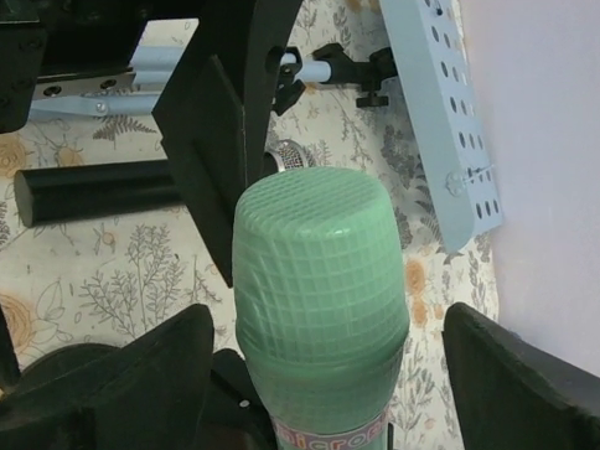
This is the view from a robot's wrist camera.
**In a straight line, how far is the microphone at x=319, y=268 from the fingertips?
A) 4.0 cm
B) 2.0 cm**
A

